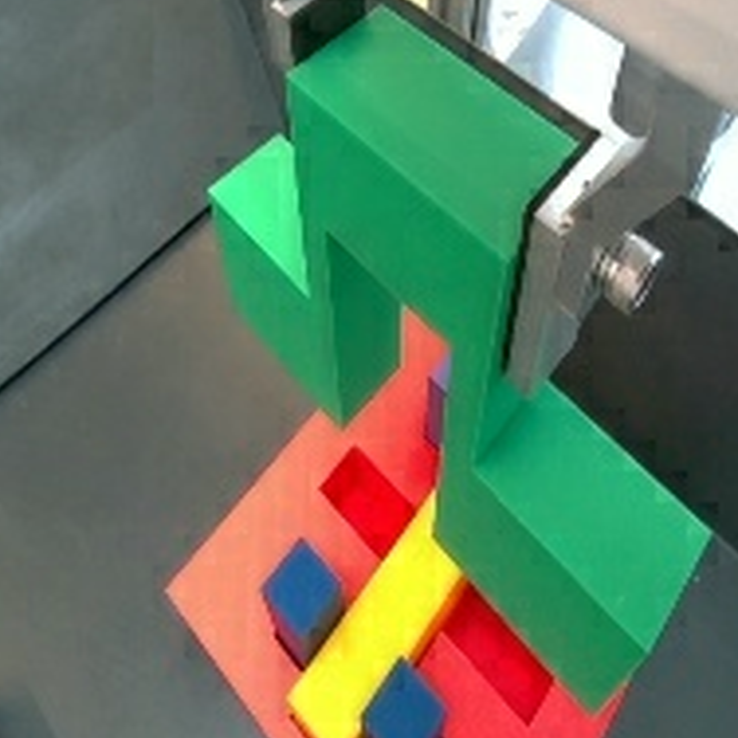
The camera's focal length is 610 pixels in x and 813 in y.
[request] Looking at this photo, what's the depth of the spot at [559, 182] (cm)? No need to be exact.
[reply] 12
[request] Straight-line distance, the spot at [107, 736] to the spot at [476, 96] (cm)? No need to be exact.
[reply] 38
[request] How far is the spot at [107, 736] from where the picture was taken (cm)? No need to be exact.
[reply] 39
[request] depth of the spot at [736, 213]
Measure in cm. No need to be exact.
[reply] 54
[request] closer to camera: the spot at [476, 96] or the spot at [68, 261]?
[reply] spot at [476, 96]
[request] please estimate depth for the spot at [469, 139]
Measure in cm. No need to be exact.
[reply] 13
